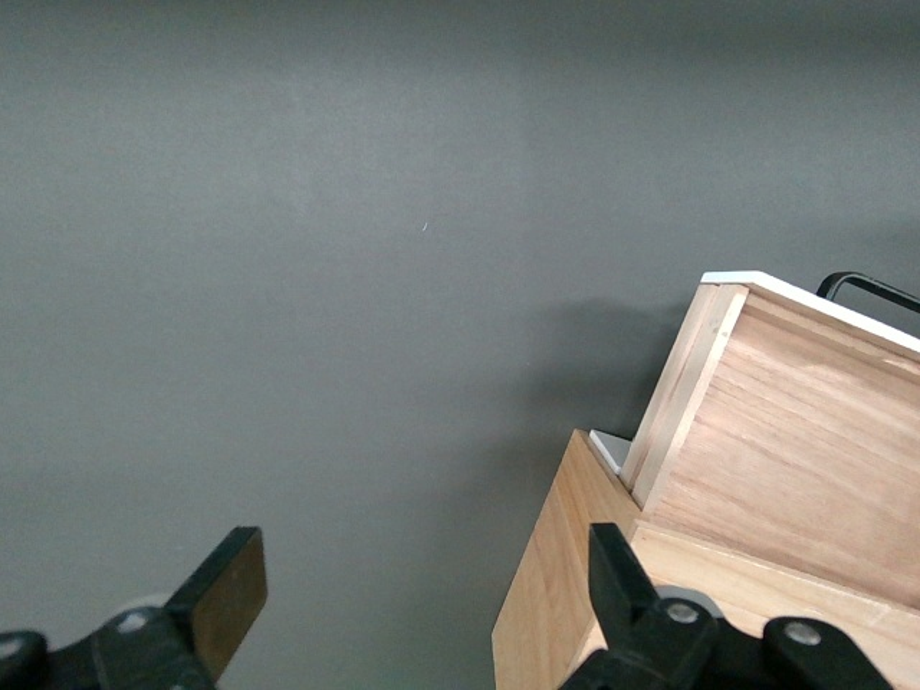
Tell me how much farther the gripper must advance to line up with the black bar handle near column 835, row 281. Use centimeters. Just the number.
26.1
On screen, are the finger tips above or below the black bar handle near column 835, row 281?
below
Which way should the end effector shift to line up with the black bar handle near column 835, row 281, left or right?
right
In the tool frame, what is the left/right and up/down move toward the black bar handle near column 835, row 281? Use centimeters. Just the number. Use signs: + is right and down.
[28.9, -9.3]
